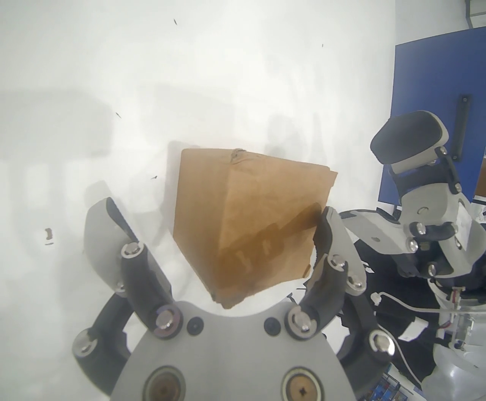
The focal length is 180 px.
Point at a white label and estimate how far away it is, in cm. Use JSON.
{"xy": [419, 325], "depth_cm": 14.8}
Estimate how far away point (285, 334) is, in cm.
5.6
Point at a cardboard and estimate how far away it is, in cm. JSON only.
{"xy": [248, 212], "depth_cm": 9.3}
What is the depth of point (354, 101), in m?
0.26
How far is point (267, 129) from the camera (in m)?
0.19
